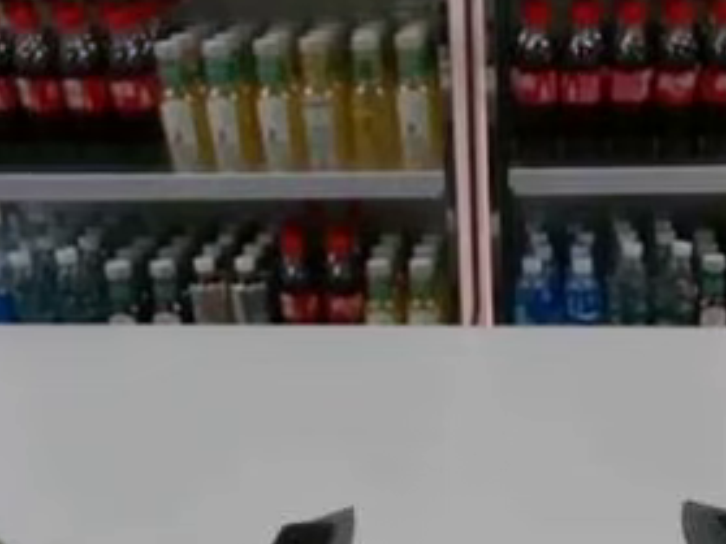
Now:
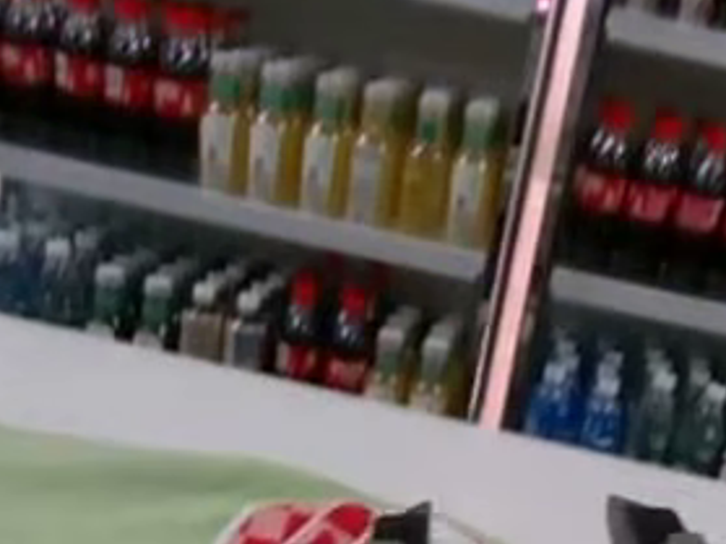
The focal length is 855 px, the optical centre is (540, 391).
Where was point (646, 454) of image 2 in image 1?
[630, 318]
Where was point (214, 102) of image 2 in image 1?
[168, 89]
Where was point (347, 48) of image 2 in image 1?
[277, 7]
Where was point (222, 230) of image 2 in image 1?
[206, 205]
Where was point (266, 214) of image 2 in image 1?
[241, 181]
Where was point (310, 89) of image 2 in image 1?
[250, 55]
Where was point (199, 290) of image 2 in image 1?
[198, 263]
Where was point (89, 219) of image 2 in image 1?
[86, 223]
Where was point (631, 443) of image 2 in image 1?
[614, 312]
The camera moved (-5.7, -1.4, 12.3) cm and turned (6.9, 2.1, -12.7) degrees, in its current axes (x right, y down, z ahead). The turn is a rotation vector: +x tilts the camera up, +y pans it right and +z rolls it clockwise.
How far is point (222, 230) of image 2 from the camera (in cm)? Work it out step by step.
Match in image 1: (206, 205)
Lens distortion: small
Corrected for the turn = (206, 205) rotated by (-6.9, -2.1, 12.7) degrees = (216, 237)
Disparity in y = 237 − 230 = 7 px, too small to triangulate
Estimated depth ≈ 144.2 cm
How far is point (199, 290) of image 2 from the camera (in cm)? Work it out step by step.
Match in image 1: (198, 263)
Lens distortion: small
Corrected for the turn = (198, 263) rotated by (-6.9, -2.1, 12.7) degrees = (192, 290)
Disparity in x = 192 − 199 = -7 px, too small to triangulate
Estimated depth ≈ 126.1 cm
